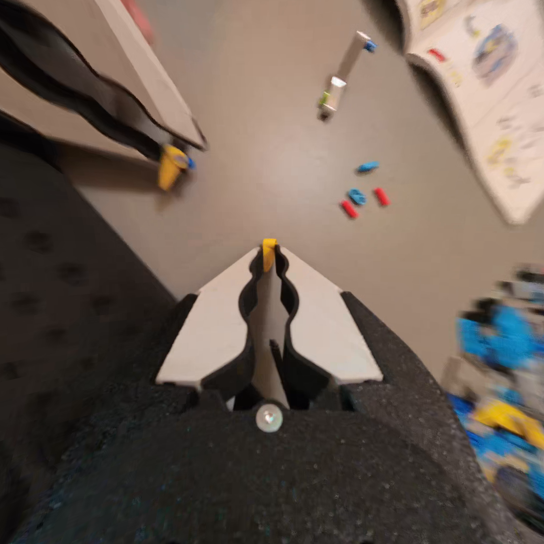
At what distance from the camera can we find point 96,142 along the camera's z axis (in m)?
0.112

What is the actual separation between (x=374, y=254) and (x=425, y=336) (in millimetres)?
87

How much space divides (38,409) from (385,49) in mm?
329

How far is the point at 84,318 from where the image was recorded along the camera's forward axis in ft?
0.383

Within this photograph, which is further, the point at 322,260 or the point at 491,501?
the point at 322,260

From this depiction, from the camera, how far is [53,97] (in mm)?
98

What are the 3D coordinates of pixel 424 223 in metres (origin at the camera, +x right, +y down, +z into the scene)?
(0.131, -0.041, 0.196)

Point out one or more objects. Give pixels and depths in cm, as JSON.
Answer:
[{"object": "yellow wedge", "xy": [169, 170], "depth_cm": 12.2}]

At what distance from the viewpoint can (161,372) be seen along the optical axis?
65mm

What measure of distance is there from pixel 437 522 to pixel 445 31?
30.5 centimetres

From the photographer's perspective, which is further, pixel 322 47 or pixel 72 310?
pixel 322 47

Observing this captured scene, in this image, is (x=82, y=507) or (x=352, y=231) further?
(x=352, y=231)

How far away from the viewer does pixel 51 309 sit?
0.113 metres

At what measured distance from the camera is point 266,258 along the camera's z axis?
154mm

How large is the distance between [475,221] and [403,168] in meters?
0.089

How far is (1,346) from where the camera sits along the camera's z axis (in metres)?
0.108

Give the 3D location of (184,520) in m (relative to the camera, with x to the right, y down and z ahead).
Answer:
(-0.015, 0.042, 0.038)

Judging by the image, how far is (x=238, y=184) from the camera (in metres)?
0.157
